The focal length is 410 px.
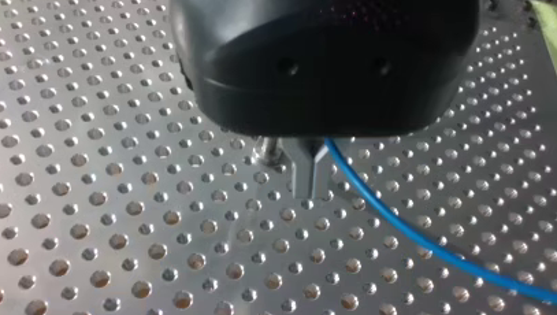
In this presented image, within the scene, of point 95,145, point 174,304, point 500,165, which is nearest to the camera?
point 174,304

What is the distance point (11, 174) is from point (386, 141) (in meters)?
0.22

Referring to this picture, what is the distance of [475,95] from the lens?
32.5cm

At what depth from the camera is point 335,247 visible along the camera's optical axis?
23.0 centimetres

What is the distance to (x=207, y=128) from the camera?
0.26 metres

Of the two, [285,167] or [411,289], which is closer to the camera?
[411,289]

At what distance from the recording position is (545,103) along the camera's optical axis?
335 millimetres

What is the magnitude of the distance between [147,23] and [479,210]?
0.26m

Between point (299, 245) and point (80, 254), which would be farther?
point (299, 245)

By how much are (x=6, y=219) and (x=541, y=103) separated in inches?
14.77

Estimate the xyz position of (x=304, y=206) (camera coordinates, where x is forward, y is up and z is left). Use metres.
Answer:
(0.243, -0.029, -0.015)

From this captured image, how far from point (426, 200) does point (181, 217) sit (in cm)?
14.7

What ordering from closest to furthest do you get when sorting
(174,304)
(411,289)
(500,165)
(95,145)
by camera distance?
(174,304), (411,289), (95,145), (500,165)

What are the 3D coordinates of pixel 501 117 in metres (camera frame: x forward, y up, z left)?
(0.316, 0.030, -0.168)

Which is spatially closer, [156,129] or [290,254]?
[290,254]

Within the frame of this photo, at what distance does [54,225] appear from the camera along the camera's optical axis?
0.684 feet

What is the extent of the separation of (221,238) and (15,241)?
3.86 inches

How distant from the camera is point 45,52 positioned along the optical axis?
0.28 m

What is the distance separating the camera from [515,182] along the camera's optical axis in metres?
0.28

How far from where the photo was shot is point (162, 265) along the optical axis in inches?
8.09

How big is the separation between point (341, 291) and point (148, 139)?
14.1 centimetres

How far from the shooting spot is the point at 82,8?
310mm

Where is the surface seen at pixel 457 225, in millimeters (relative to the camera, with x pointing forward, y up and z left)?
(249, -41, -108)
